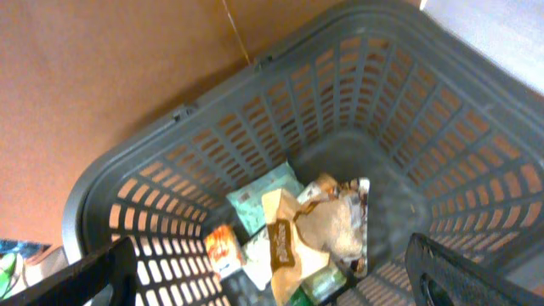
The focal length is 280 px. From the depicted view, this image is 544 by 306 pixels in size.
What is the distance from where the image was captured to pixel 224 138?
0.36 metres

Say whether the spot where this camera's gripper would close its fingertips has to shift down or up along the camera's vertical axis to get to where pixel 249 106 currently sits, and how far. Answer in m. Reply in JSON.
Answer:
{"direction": "up", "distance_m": 0.092}

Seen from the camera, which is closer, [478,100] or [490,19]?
[478,100]

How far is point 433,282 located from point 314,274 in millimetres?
330

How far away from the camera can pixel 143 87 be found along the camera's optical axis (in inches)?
13.21

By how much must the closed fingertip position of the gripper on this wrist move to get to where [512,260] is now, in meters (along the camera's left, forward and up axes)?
(-0.198, 0.129, -0.054)

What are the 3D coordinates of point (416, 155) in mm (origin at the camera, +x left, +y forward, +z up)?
(-202, 387, -2)

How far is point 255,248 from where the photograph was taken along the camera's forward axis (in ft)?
1.49

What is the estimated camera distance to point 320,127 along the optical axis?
0.48 m

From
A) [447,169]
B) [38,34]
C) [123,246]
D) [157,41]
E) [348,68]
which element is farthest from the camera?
[348,68]

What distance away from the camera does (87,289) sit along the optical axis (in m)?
0.07

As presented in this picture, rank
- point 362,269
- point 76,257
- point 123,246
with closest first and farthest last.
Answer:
point 123,246
point 76,257
point 362,269

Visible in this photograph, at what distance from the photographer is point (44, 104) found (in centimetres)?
28.1

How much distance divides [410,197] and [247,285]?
0.996 feet

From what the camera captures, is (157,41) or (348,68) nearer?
(157,41)

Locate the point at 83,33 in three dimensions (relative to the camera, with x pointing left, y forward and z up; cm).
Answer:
(18.0, 26.0, 11.5)

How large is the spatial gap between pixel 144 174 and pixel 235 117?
12.9 centimetres

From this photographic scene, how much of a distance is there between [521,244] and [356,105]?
27.4cm

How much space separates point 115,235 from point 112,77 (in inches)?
7.07

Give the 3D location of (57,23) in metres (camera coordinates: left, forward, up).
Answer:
(0.192, 0.244, 0.116)

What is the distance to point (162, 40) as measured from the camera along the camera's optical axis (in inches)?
12.21

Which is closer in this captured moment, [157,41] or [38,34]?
[38,34]

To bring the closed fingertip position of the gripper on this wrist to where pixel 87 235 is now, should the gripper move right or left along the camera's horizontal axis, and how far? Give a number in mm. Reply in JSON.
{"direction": "left", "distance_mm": 189}

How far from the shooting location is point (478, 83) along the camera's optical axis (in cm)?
25.1

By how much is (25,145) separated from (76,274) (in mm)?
320

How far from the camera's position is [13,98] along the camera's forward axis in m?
0.26

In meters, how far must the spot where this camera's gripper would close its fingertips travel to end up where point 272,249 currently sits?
0.30
